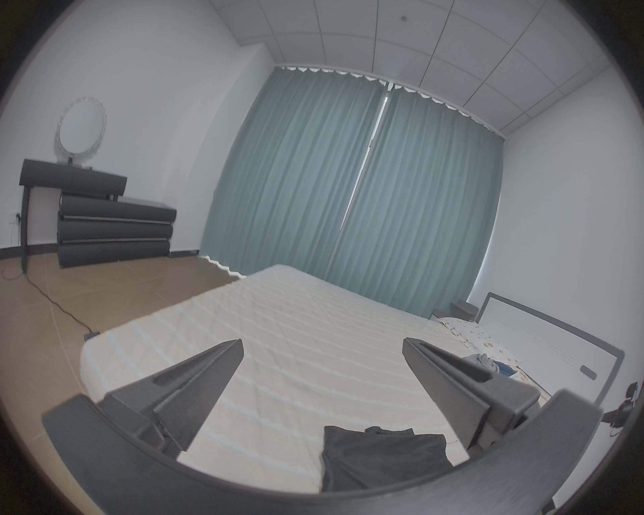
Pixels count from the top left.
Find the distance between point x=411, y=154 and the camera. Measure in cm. Approximately 157.6 centimetres.
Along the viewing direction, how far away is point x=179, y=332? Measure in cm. Approximately 36.4 centimetres.
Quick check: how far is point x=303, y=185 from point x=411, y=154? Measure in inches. Approximately 48.1 inches.
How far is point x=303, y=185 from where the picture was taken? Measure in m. Approximately 1.768 metres.
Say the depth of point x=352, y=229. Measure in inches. Approximately 68.6 inches.
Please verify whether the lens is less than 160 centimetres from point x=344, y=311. Yes.
